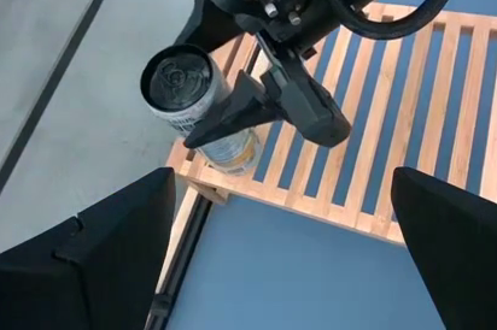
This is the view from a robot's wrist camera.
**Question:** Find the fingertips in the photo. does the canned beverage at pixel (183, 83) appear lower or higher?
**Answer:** In the photo, the canned beverage at pixel (183, 83) appears higher than the fingertips.

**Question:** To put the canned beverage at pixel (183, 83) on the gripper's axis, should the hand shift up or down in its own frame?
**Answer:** You'd move down.

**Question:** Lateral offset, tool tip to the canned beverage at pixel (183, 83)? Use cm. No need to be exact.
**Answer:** About 6 centimeters to the left, I think.

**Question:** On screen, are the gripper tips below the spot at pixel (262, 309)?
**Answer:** No.

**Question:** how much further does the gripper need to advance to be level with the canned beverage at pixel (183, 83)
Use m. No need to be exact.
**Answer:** About 0.18 meters.

